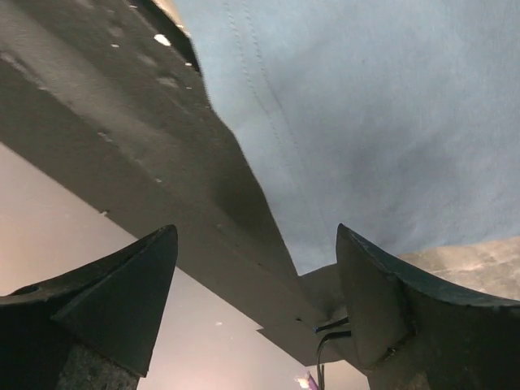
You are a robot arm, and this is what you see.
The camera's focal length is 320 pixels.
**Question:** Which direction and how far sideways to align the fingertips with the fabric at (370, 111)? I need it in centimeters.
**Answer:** right 5.0

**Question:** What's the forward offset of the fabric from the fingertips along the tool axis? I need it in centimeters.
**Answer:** 3.4

